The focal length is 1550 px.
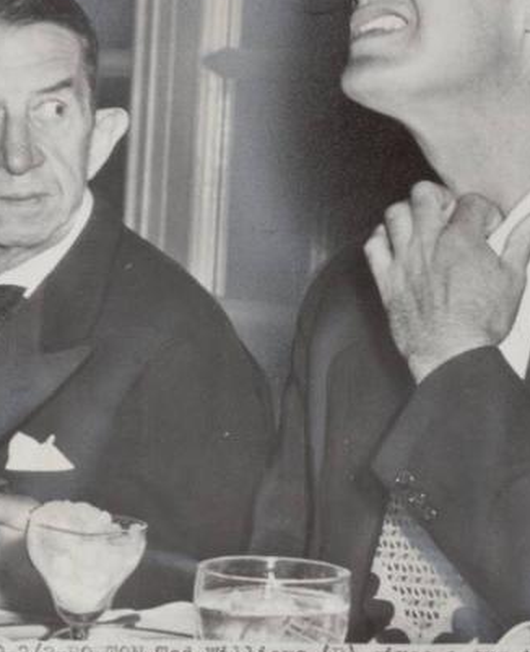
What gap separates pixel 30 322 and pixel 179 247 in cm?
16

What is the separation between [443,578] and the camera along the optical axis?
1.42 metres

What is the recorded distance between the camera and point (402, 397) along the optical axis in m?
1.43

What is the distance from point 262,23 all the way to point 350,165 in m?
0.15

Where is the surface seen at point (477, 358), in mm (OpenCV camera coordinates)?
(191, 29, 1396)

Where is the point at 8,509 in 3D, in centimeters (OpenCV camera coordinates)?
(-24, 17, 145)

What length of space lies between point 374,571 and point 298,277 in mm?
280

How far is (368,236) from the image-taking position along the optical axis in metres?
1.44

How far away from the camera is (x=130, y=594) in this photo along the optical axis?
1.44 metres

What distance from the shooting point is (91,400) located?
1451 millimetres

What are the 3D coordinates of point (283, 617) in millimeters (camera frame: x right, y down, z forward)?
(17, 267, 1431)

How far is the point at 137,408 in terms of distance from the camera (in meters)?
1.45

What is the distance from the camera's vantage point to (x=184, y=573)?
1443mm

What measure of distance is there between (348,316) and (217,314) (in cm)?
12

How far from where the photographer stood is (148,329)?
1460 mm

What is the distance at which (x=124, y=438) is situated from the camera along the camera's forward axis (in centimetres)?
145

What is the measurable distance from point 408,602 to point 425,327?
0.25m

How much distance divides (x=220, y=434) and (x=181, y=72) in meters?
0.34
